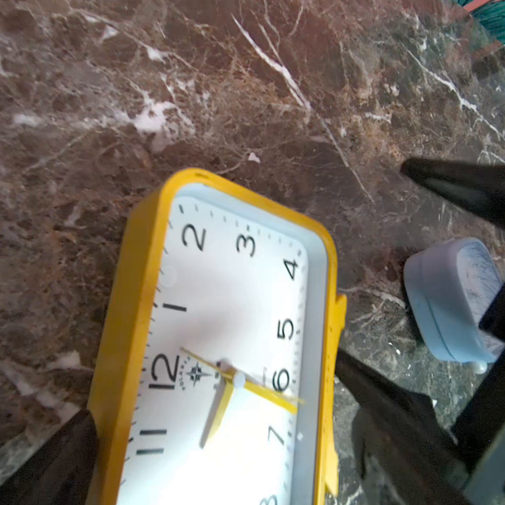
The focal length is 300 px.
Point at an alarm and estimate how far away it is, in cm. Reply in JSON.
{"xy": [210, 399], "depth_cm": 12.1}
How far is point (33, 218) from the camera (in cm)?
11.8
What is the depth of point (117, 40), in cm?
14.6
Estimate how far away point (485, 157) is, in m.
0.41
